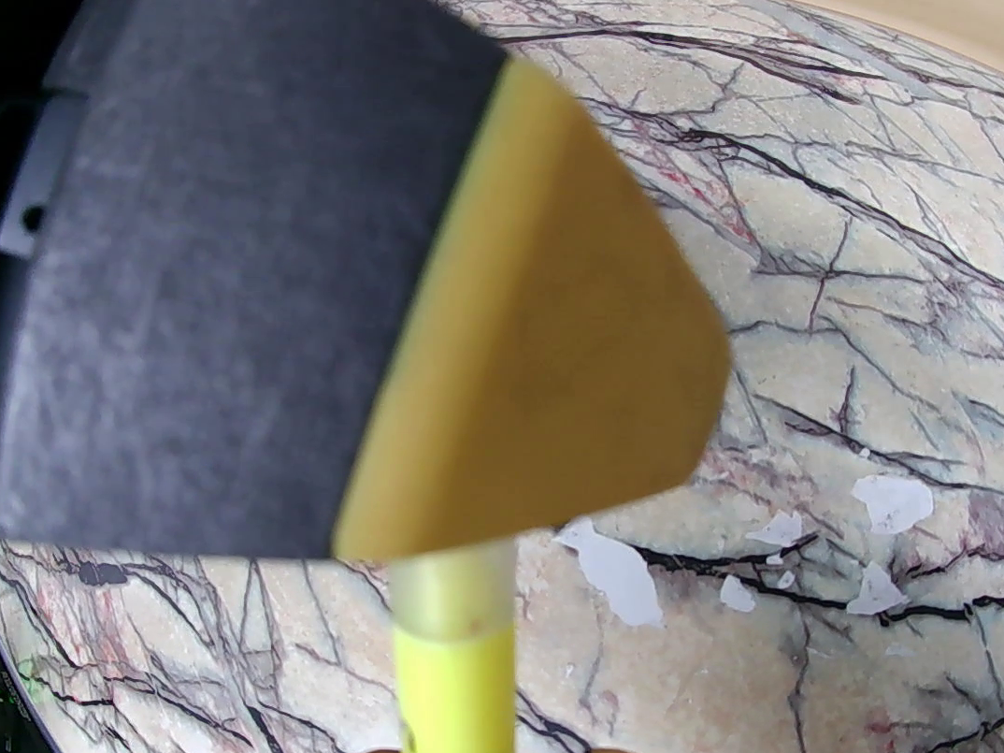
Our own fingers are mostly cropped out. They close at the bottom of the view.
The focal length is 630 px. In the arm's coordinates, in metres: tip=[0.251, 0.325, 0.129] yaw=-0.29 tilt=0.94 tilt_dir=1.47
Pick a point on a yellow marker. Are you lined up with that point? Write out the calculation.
Yellow marker: pixel (450, 599)
Going straight down, the gripper lands at: (515, 729)
Error right in the image: about 0.001 m
Error up in the image: about 0.016 m
Image right, in the arm's axes = (cos(yaw), sin(yaw)) = (cos(-0.29), sin(-0.29)) = (0.958, -0.286)
Image up, in the arm's axes = (-sin(yaw), cos(yaw)) = (0.286, 0.958)
Move = error right * image right + error up * image up = 0.001 * (0.958, -0.286) + 0.016 * (0.286, 0.958) = (0.006, 0.015) m
Target = tip + move = (0.251, 0.325) + (0.006, 0.015) = (0.257, 0.340) m
Length of the move = sqrt(0.006^2 + 0.015^2) = 0.016 m
Lined up (within 0.02 m)? 0.016 < 0.02, so yes
